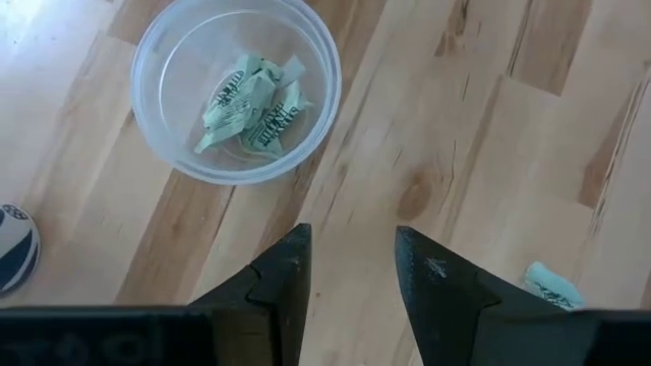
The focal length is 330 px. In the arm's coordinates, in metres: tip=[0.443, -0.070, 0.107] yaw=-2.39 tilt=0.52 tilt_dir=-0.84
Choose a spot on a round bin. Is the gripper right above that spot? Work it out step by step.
Round bin: pixel (236, 90)
Spot straight below the gripper: (342, 243)
Gap right in the image ≈ -0.069 m
Gap up in the image ≈ 0.096 m
Image right, in the arm's axes = (cos(yaw), sin(yaw)) = (cos(-2.39), sin(-2.39)) = (-0.731, -0.683)
Image up, in the arm's axes = (-sin(yaw), cos(yaw)) = (0.683, -0.731)
Move = gap right × image right + gap up × image up = -0.069 × (-0.731, -0.683) + 0.096 × (0.683, -0.731) = (0.116, -0.023) m
Goal = tip + move = (0.443, -0.070) + (0.116, -0.023) = (0.559, -0.093) m
Length of the move = √(0.116² + (-0.023)²) = 0.118 m
Lined up (within 0.02 m)? 0.118 ≥ 0.02, so no
